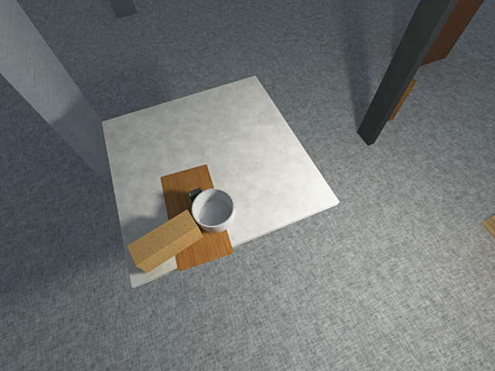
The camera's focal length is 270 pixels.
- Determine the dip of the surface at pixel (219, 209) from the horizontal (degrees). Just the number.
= 0
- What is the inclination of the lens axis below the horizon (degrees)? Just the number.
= 60
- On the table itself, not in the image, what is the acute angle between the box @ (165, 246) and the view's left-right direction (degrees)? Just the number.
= 35
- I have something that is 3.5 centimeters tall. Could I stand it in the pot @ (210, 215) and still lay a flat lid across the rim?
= yes
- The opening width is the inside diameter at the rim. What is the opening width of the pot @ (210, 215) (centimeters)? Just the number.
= 14.7
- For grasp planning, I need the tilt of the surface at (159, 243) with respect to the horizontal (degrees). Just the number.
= 0
